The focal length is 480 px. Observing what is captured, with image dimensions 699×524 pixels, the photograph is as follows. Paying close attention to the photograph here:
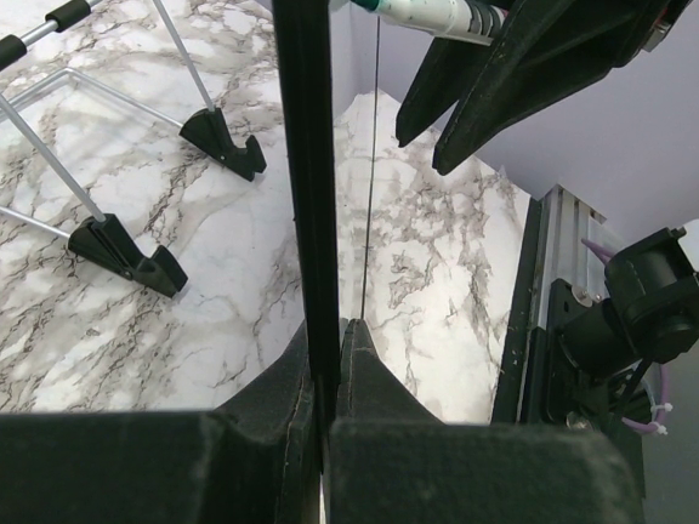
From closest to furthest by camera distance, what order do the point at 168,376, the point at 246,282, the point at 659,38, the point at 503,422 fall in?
the point at 659,38, the point at 168,376, the point at 246,282, the point at 503,422

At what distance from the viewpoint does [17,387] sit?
0.249 metres

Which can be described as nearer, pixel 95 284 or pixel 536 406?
pixel 95 284

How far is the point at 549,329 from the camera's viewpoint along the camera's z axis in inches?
18.98

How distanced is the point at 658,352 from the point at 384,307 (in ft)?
0.742

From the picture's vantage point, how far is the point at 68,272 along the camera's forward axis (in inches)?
11.79

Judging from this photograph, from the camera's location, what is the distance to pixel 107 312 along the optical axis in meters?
0.295

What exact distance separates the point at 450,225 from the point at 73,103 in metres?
0.372

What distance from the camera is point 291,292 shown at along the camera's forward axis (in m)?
0.369

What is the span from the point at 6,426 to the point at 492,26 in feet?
0.458

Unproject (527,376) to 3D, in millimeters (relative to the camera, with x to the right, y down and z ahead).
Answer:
(164, 106, 434)

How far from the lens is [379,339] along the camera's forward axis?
38.0 cm

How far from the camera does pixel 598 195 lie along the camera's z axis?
68.0cm

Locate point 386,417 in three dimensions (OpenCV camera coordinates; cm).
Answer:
(0.6, 2.4, 7.3)

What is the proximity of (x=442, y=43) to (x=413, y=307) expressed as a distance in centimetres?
29.5

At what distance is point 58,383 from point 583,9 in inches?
11.66

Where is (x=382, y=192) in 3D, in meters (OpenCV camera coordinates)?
(0.035, -0.073, 0.502)

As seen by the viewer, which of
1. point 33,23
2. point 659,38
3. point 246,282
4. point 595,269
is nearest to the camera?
point 659,38

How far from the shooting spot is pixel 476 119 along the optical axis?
0.148 meters

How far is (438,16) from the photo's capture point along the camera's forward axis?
10.8 centimetres

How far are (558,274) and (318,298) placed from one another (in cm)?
54.1

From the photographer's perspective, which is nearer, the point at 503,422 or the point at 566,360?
the point at 503,422

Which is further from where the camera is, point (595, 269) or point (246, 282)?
point (595, 269)
